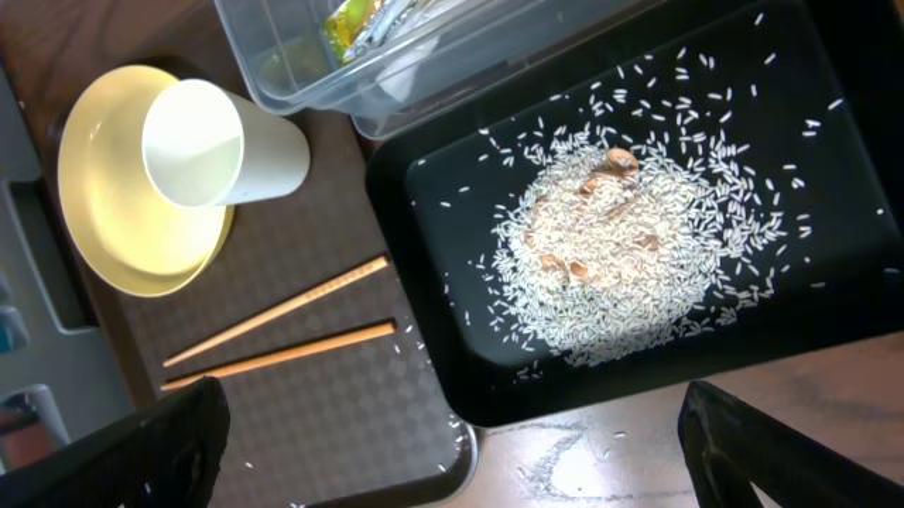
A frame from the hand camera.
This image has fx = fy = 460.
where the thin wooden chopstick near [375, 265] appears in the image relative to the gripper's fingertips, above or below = above
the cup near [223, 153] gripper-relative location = left by 15 cm; up by 1 cm; forward by 22 cm
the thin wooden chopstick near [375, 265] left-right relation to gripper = left
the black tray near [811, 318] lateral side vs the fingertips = right
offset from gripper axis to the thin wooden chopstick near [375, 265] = left by 5 cm; down by 8 cm
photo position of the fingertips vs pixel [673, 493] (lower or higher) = higher
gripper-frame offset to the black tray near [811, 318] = right by 20 cm; down by 6 cm; forward by 14 cm
